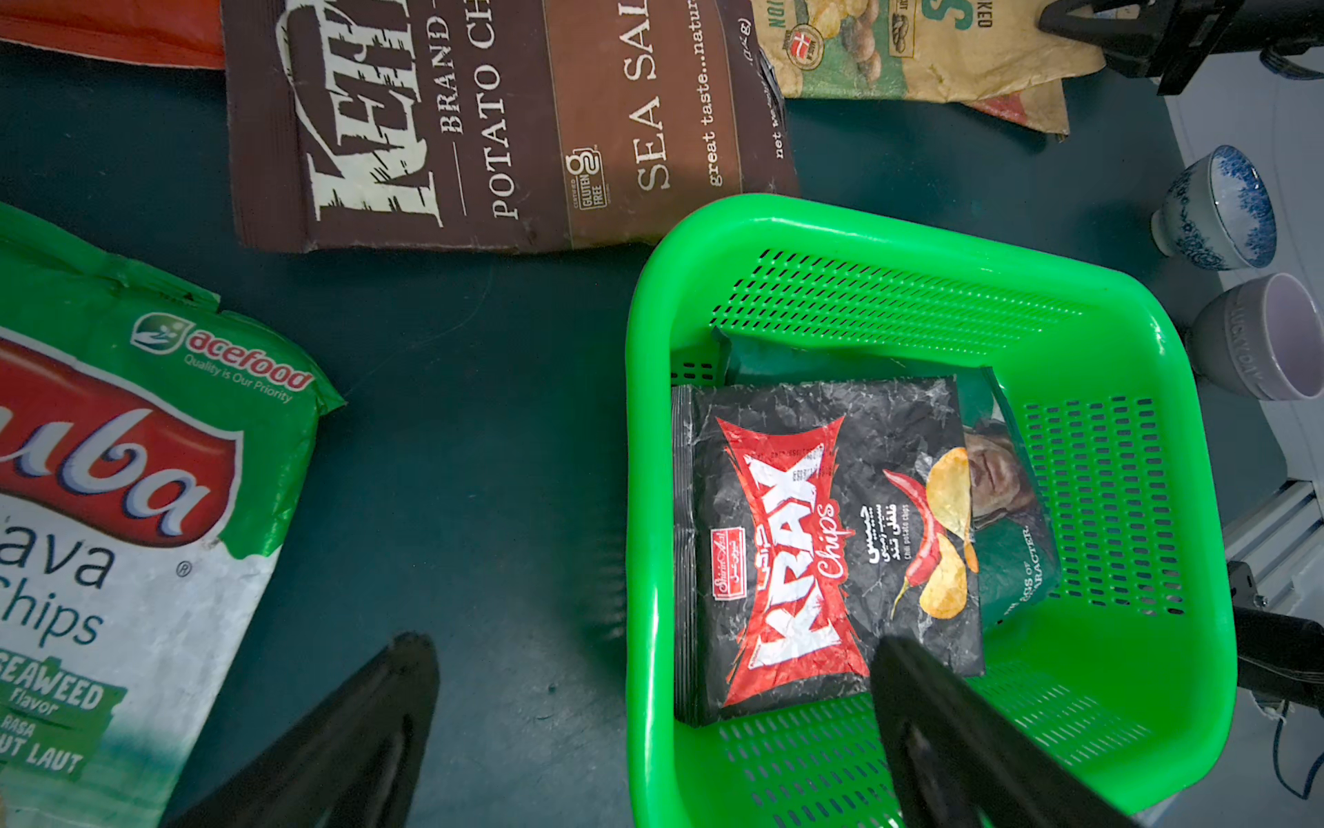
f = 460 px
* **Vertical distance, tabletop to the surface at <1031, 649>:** 2.4 centimeters
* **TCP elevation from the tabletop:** 15.6 centimeters
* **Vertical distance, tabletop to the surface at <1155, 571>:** 7.5 centimeters
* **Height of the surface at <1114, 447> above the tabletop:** 6.2 centimeters
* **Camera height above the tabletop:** 25.1 centimeters
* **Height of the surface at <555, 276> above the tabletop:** 0.0 centimeters
